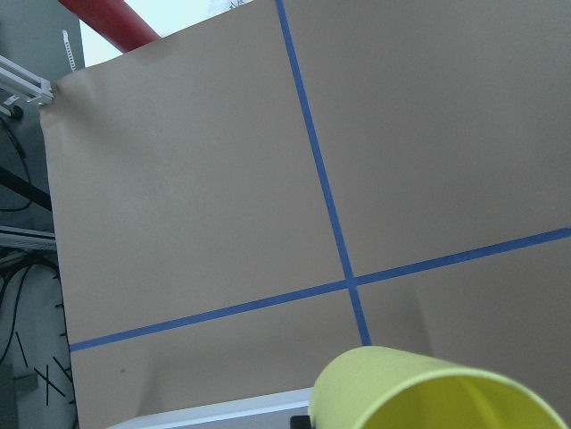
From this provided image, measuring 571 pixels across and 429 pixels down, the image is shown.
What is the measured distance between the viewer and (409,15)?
0.502m

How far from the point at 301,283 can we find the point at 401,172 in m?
0.174

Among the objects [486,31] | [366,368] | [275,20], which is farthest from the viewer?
[275,20]

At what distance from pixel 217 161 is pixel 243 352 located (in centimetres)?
24.3

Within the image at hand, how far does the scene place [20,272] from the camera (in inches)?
57.73

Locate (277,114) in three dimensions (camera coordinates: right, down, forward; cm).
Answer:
(-1.1, -13.0, 53.1)

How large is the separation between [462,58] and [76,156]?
0.535 metres

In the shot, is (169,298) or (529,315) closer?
(529,315)

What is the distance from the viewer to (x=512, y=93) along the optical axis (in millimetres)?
458

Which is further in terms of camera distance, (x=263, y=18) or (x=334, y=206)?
(x=263, y=18)

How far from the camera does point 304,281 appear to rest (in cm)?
49.1

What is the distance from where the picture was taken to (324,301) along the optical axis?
1.579ft

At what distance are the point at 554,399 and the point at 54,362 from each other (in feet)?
4.752

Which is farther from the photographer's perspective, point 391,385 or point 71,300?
point 71,300

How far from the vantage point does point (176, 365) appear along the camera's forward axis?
1.704 ft

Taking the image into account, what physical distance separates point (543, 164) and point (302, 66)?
11.87 inches

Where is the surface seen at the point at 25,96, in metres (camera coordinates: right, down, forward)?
(-0.380, -0.176, 0.603)

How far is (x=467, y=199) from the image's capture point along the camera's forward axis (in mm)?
455

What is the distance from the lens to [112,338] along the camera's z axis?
1.799 feet

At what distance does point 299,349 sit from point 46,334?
1258 millimetres

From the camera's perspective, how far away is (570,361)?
0.408 meters

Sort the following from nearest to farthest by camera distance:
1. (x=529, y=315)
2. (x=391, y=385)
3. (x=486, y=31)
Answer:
(x=391, y=385) < (x=529, y=315) < (x=486, y=31)

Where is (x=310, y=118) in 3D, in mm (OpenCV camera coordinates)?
(30, -123, 518)
